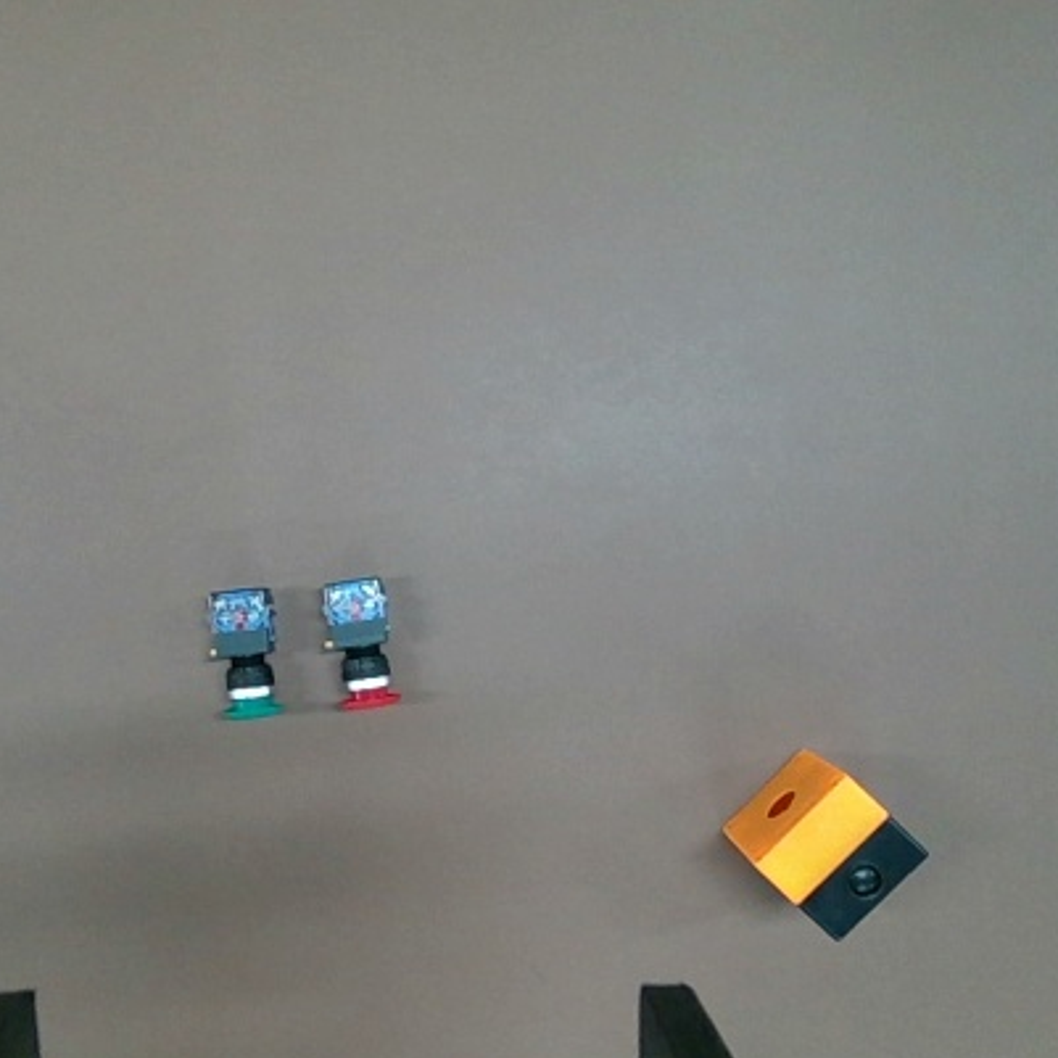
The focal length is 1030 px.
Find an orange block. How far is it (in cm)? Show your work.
Pixel: (813, 813)
Endpoints: (759, 870), (850, 778)
Size in pixels = sqrt((850 - 759)^2 + (870 - 778)^2) = 129 px
Physical size ≈ 7.1 cm
Distance from the camera = focal length * physical size / size in pixels = 1030 * 7.1 / 129 = 56.7 cm
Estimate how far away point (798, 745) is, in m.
0.63
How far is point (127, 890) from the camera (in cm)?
66.1
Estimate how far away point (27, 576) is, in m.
0.64
